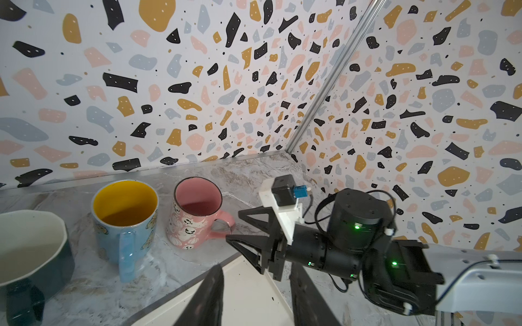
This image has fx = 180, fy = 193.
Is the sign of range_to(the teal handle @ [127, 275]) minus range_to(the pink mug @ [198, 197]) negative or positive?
Negative.
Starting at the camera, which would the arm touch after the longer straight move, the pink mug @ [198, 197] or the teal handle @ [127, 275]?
The pink mug.
